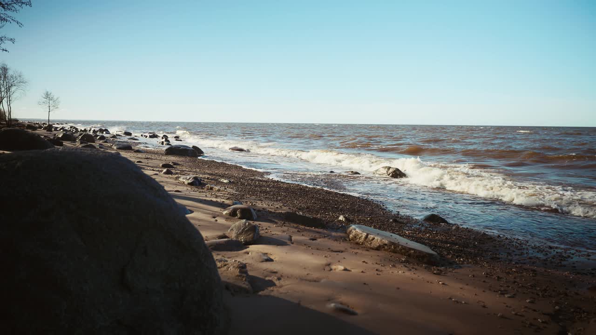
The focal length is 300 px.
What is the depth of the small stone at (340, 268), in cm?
382.8
